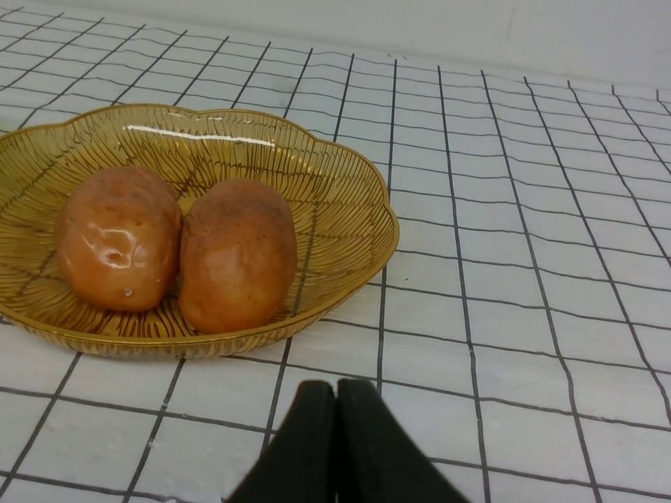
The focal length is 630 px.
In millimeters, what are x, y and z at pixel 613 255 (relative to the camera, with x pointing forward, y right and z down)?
(438, 188, 3)

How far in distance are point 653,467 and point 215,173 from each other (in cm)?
31.8

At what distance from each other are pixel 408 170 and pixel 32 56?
1.246 ft

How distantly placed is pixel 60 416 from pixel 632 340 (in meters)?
0.304

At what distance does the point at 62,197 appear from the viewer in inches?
16.10

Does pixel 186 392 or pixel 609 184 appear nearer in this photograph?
pixel 186 392

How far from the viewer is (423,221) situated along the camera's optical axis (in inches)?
17.52

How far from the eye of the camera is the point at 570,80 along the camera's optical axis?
2.377 ft

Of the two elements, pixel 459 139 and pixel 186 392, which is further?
pixel 459 139

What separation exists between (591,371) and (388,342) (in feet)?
0.355

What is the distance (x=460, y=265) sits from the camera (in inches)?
16.02

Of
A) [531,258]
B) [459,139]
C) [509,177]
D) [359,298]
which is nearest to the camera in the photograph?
[359,298]

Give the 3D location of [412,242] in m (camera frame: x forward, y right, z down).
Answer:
(0.422, 0.051, -0.006)

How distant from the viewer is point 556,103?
663 mm

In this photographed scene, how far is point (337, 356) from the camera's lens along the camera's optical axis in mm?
324

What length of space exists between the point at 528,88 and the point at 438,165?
23.7 cm

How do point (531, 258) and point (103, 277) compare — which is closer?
point (103, 277)

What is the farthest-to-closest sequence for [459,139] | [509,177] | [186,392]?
[459,139], [509,177], [186,392]

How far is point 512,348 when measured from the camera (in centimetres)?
34.8

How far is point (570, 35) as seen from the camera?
2.294ft

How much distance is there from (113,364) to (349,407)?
0.229 meters

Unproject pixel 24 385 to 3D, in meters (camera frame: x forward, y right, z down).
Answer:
(0.285, -0.142, 0.061)

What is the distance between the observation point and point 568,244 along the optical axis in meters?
0.444
